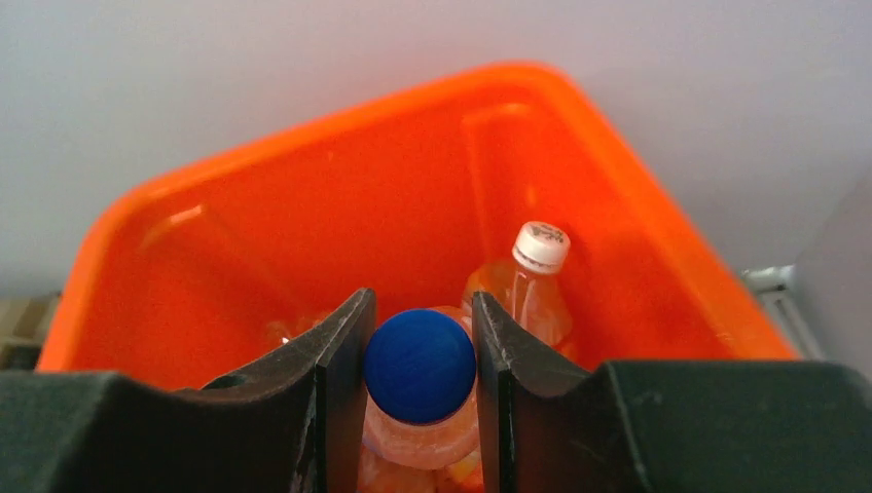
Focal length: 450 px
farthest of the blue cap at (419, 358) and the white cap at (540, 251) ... white cap
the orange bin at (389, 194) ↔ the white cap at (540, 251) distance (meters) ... 0.11
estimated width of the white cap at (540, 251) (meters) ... 0.03
